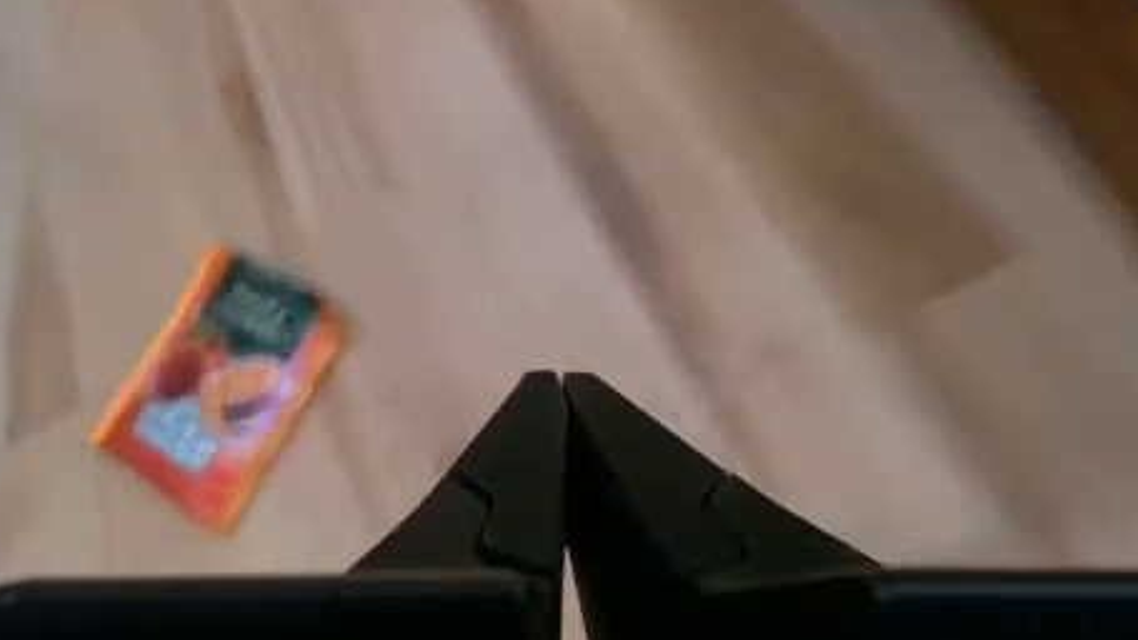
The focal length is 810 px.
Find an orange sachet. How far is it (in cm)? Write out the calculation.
Location: (211, 398)
Endpoints: (158, 485), (285, 276)
Span in the image = √((285 − 158)² + (485 − 276)²) = 245 px
Real span ≈ 7.5 cm
Depth = focal length × real span / span in the image = 810 × 7.5 / 245 = 24.8 cm
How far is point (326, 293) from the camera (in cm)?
26.0
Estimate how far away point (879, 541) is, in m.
0.181
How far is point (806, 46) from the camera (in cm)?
24.1
